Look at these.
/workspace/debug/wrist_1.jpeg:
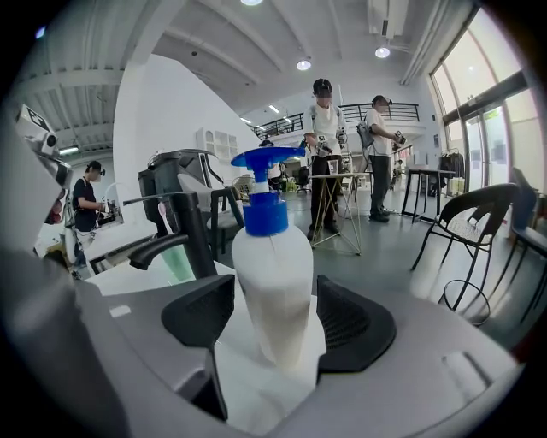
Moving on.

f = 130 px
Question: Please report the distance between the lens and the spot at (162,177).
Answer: 96.8 cm

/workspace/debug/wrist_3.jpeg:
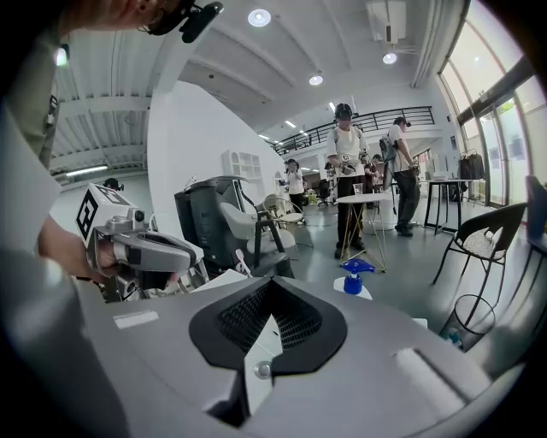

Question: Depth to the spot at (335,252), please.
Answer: 141.8 cm

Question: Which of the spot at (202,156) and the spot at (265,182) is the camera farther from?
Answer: the spot at (265,182)

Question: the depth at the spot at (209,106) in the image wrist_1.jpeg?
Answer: 231.2 cm

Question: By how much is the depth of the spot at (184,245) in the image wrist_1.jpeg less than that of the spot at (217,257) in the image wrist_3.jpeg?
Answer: 110.8 cm

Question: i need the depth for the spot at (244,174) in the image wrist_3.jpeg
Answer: 293.9 cm

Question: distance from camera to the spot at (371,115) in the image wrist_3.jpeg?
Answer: 365.1 cm

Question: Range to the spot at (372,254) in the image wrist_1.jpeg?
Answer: 91.7 cm

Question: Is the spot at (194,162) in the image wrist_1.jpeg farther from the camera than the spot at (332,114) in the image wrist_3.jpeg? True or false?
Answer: false

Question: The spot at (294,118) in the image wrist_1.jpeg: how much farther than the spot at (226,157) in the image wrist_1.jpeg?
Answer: 252.9 cm

